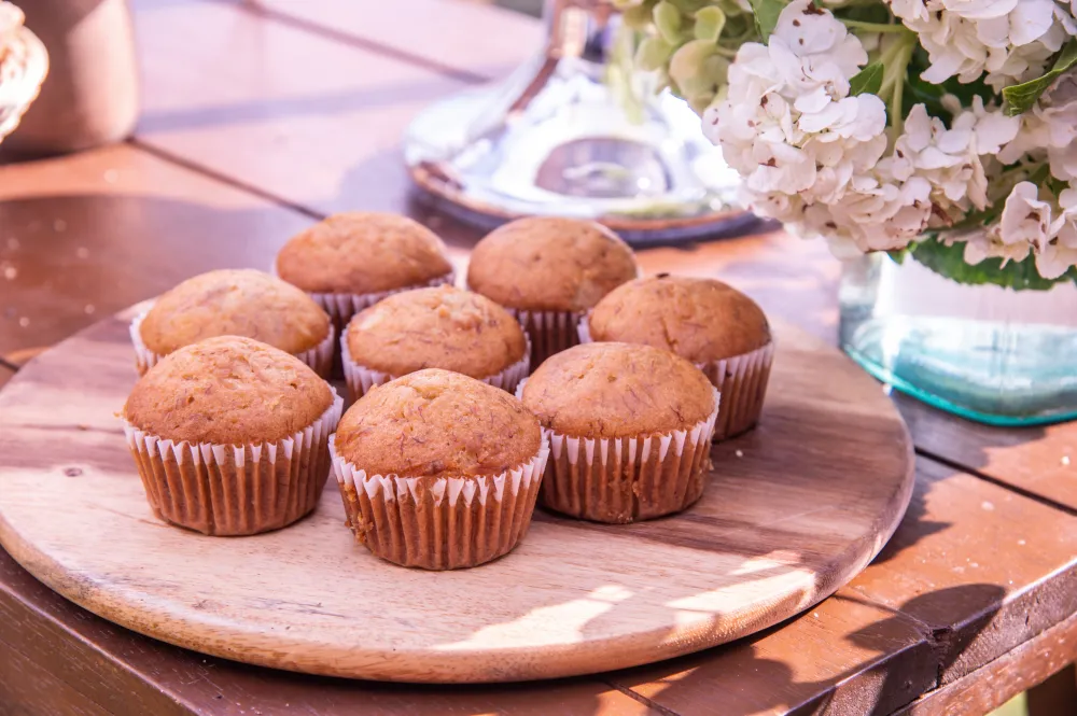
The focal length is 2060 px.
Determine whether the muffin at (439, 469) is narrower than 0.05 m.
No.

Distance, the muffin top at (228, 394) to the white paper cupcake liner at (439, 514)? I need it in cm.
Just about 8.6 cm.

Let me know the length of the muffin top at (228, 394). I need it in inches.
It comes to about 2.8 in.

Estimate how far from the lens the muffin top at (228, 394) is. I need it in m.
The depth is 0.707 m.

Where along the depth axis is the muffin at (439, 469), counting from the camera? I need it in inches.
Somewhere near 27.0 in.

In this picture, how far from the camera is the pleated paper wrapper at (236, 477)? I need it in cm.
About 70.0 cm from the camera.

